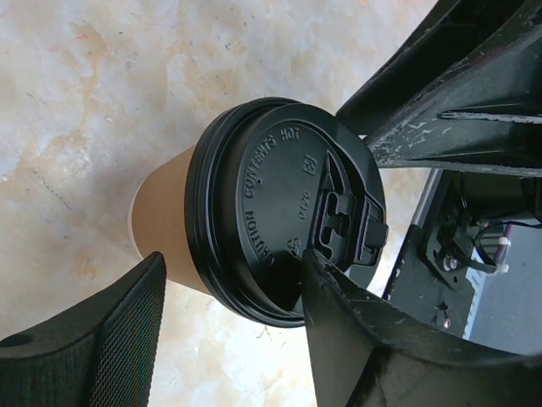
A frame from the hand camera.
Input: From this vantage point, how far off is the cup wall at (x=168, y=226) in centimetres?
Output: 15.5
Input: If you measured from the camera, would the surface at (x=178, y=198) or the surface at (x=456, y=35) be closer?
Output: surface at (x=178, y=198)
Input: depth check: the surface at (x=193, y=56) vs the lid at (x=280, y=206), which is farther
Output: surface at (x=193, y=56)
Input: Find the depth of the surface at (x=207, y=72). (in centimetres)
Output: 25.4
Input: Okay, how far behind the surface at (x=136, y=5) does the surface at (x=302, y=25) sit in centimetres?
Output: 8.7
